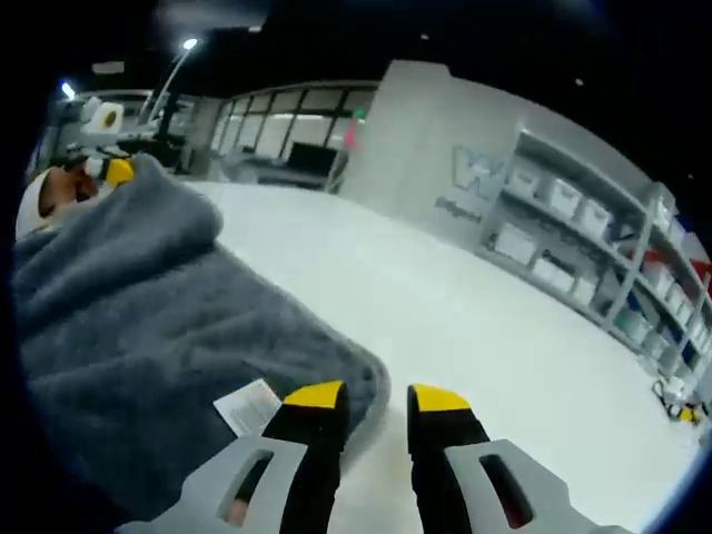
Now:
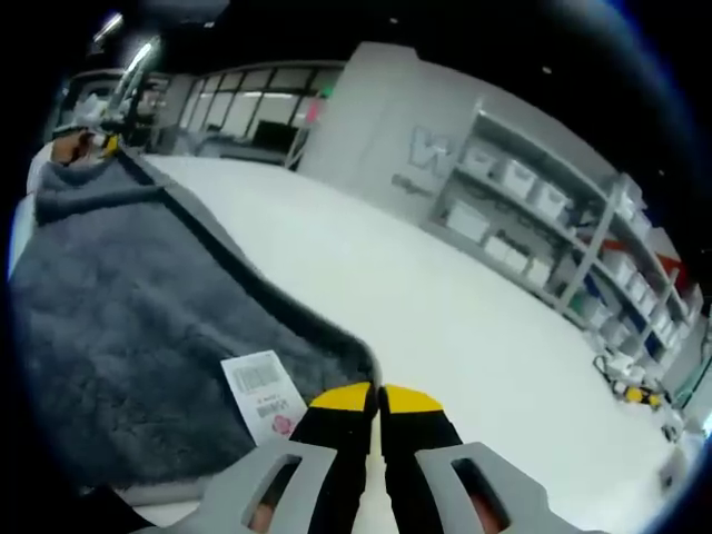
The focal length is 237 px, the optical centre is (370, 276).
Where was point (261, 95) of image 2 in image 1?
[293, 116]
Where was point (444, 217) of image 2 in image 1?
[492, 240]
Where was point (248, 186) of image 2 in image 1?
[324, 224]
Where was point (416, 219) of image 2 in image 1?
[463, 243]
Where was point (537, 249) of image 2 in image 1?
[583, 267]
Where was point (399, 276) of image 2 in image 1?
[530, 343]
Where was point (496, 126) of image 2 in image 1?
[538, 144]
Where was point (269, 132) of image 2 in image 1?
[304, 154]
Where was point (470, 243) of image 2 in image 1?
[518, 265]
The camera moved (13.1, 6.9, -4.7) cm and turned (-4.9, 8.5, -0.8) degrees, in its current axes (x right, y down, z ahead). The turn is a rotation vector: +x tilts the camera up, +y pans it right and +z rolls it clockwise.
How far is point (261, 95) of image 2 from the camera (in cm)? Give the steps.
Match in image 1: (293, 116)
Lens distortion: too large to triangulate
Estimated depth ≈ 304.2 cm
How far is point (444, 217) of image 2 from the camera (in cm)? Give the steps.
Match in image 1: (492, 240)
Lens distortion: too large to triangulate
Estimated depth ≈ 211.4 cm
